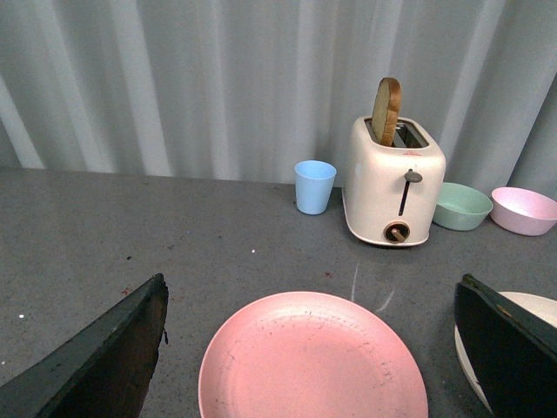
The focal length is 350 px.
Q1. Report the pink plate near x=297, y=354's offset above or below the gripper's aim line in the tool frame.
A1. Down by 27.2 centimetres

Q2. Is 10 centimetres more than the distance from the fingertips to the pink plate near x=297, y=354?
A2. No

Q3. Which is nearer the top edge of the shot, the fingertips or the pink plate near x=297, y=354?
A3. The fingertips

